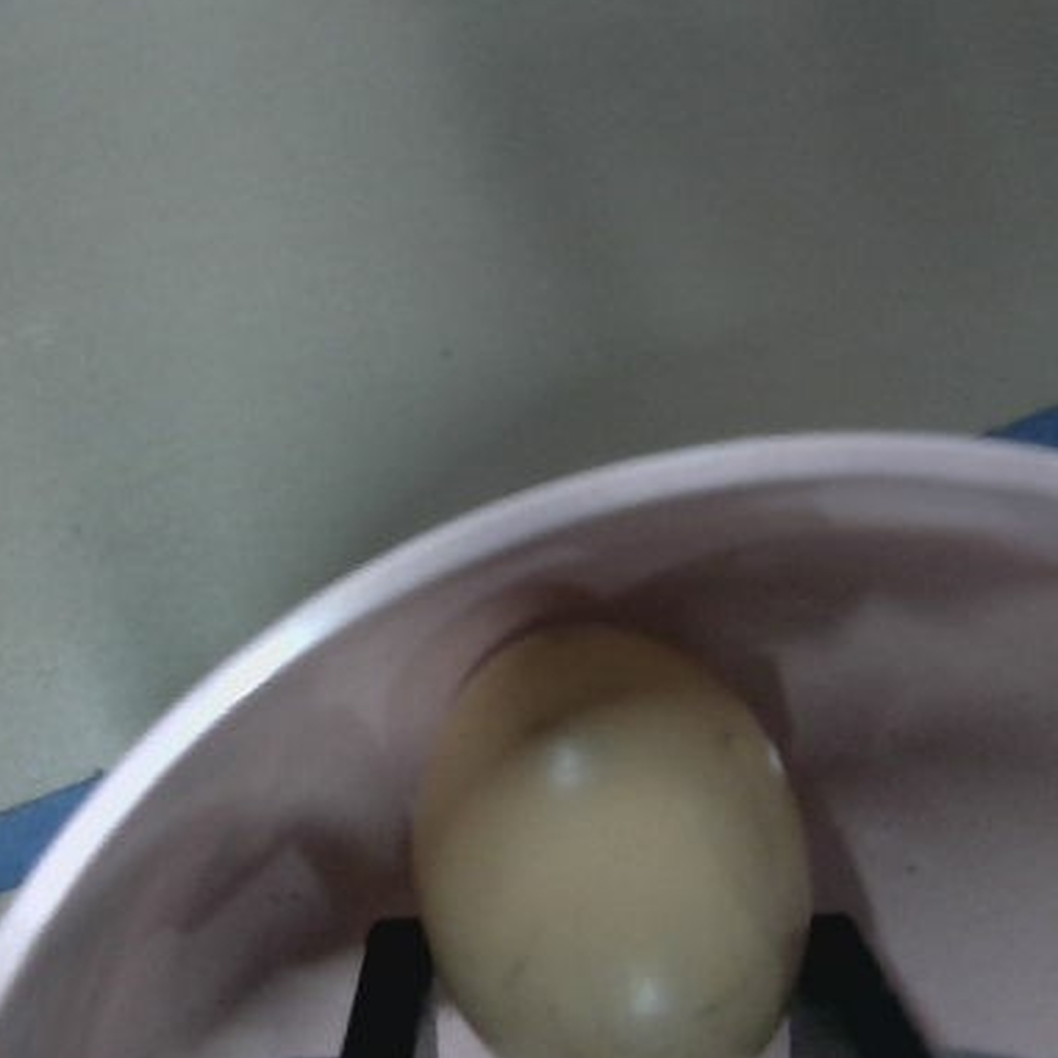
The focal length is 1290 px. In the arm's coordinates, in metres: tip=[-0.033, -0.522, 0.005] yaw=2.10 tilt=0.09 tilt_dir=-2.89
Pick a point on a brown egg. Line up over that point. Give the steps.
Brown egg: at (615, 870)
Where the gripper would land: (610, 999)
Error right in the image: about -0.002 m
Error up in the image: about 0.023 m
Image right, in the arm's axes = (cos(yaw), sin(yaw)) = (cos(2.10), sin(2.10)) = (-0.505, 0.863)
Image up, in the arm's axes = (-sin(yaw), cos(yaw)) = (-0.863, -0.505)
Move = error right * image right + error up * image up = -0.002 * (-0.505, 0.863) + 0.023 * (-0.863, -0.505) = (-0.019, -0.013) m
Target = tip + move = (-0.033, -0.522) + (-0.019, -0.013) = (-0.052, -0.535) m
Distance to move = sqrt((-0.019)^2 + (-0.013)^2) = 0.023 m
Lined up to begin with (within 0.02 m)? 0.023 >= 0.02, so no
